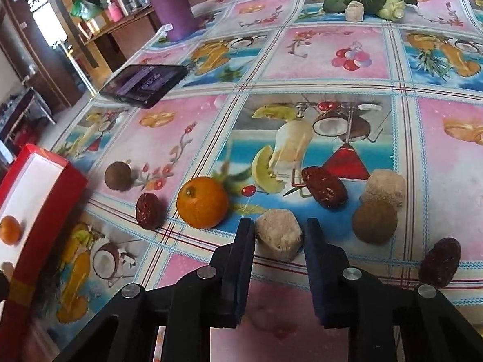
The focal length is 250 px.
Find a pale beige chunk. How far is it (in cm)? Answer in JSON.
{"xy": [280, 235], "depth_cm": 11.9}
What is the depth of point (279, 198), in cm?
15.0
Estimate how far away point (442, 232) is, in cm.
11.0
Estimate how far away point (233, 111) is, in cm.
21.3
